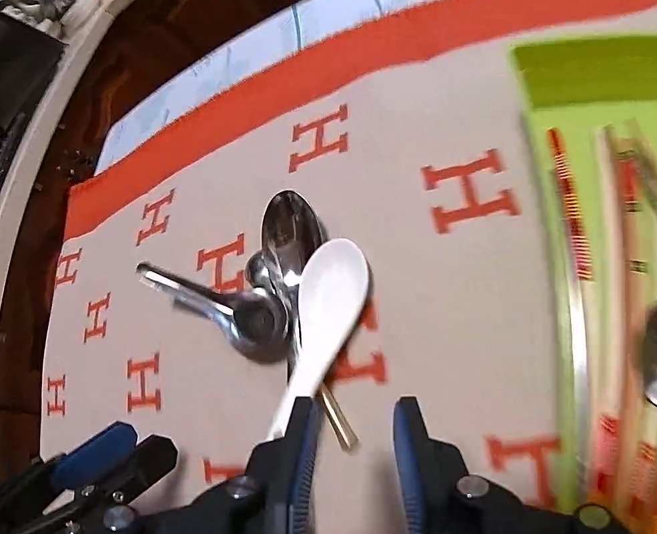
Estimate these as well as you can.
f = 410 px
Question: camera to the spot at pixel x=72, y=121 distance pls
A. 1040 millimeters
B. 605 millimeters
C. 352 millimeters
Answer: B.

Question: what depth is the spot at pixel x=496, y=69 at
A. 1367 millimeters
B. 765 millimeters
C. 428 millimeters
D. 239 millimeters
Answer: D.

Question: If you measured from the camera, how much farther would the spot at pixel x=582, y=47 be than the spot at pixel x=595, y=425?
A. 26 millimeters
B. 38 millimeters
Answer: B.

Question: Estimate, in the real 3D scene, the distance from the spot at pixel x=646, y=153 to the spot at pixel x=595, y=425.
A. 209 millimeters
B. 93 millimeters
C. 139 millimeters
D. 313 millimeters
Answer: C.

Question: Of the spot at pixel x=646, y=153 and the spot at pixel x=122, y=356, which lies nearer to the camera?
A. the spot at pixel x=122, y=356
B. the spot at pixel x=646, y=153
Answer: B.

